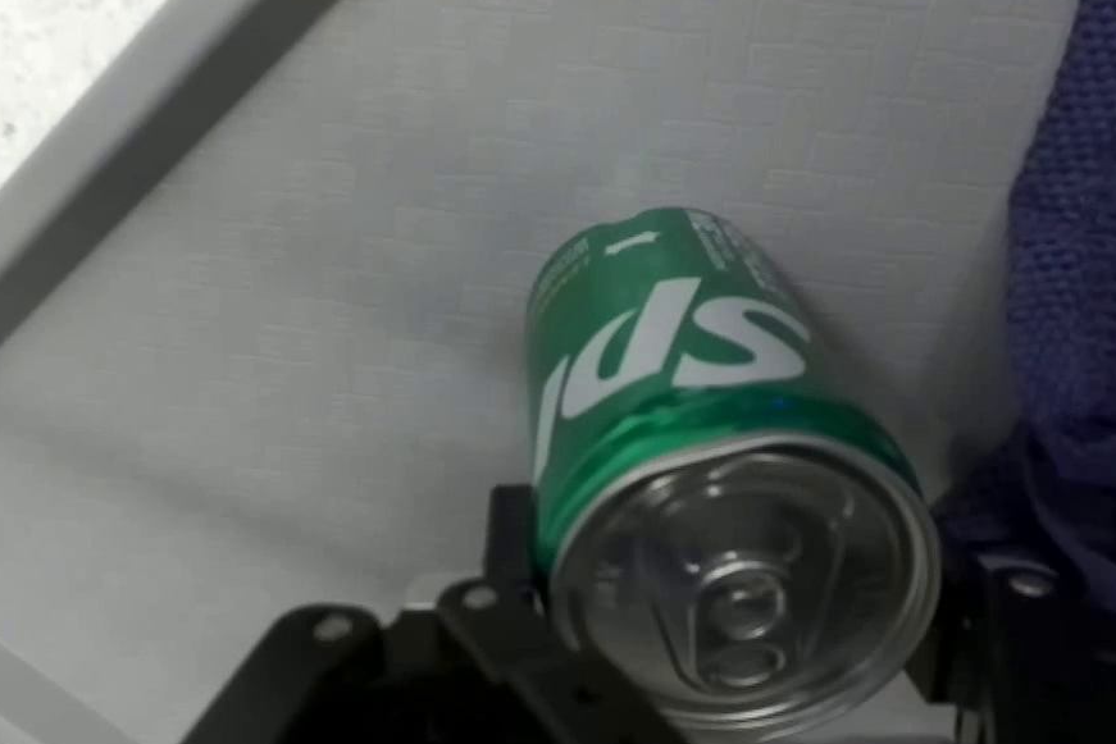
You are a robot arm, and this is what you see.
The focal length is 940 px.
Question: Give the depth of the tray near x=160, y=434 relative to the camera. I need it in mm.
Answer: 244 mm or so.

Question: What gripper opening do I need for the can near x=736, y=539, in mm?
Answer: I'd put it at 54 mm.

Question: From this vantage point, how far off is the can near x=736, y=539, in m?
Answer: It's roughly 0.134 m from the lens.

